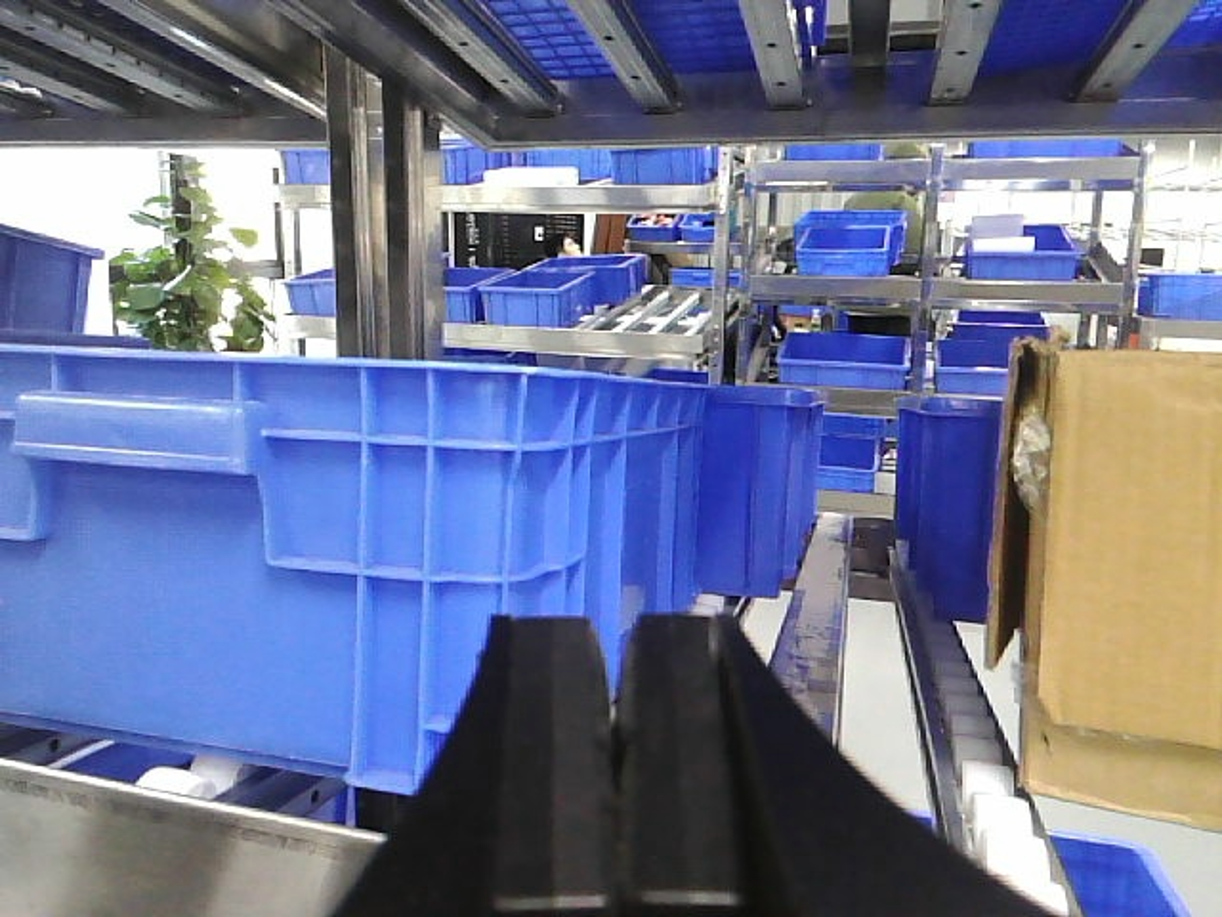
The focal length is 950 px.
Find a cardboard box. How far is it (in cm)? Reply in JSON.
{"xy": [1104, 568], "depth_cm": 39.3}
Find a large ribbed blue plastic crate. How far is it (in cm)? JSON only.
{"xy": [260, 553], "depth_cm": 36.3}
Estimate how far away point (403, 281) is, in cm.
104.3
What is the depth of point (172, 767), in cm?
41.1
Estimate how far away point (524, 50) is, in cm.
102.1
